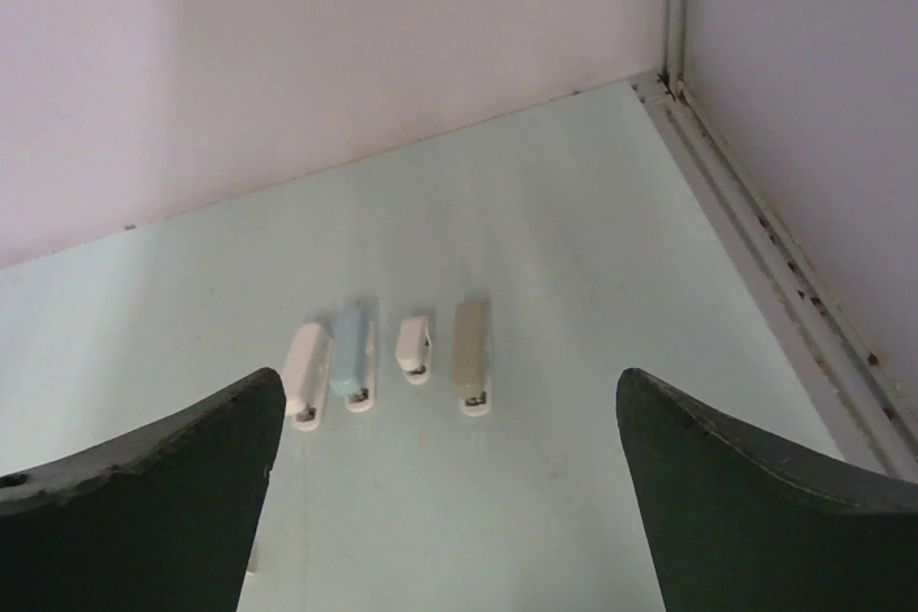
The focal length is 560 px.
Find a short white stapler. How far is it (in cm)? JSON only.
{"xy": [415, 349], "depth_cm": 51.5}
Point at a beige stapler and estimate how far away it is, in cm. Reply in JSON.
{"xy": [472, 355], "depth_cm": 48.5}
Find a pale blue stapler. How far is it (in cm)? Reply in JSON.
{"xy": [350, 367], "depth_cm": 51.1}
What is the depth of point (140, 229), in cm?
81.2
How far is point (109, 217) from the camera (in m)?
0.818
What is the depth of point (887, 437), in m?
0.416
